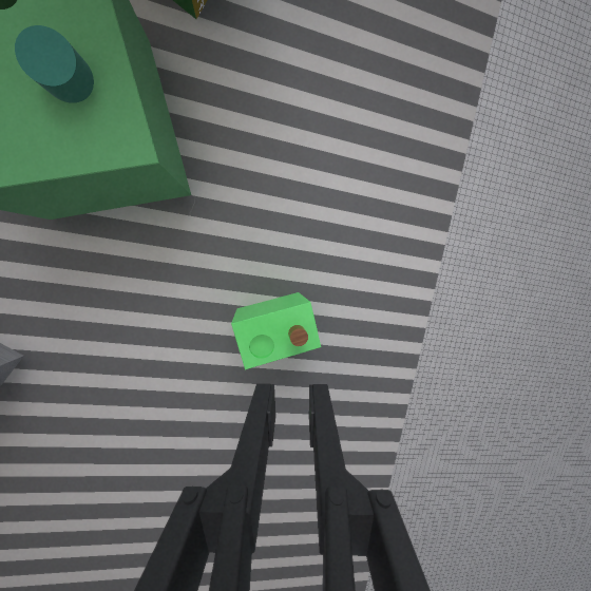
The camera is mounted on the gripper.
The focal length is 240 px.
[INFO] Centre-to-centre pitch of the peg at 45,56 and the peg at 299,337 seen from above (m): 0.21 m
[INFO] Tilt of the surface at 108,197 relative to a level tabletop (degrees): 90°
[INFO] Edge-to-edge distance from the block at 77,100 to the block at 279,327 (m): 0.11 m
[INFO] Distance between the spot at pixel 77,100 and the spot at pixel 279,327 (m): 0.18 m
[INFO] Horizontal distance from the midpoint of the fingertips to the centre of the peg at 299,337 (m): 0.02 m
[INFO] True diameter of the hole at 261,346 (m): 0.02 m
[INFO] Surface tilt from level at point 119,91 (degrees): 0°
